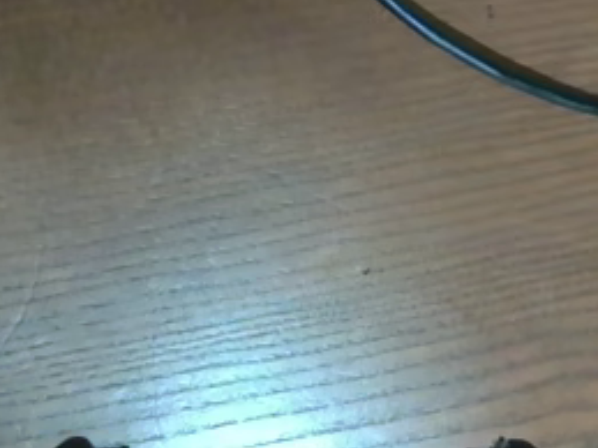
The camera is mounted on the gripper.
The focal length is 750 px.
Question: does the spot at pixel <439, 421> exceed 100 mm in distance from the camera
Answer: Yes.

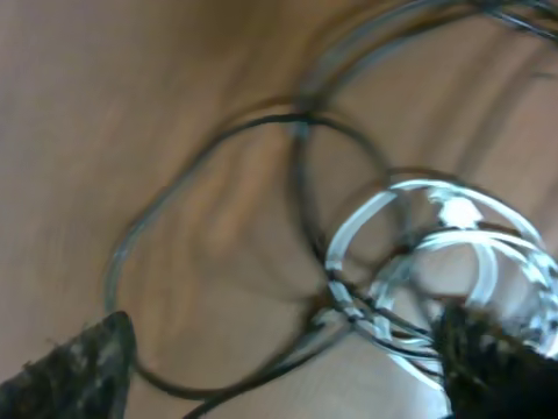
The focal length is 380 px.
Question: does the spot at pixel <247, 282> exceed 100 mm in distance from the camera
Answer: Yes.

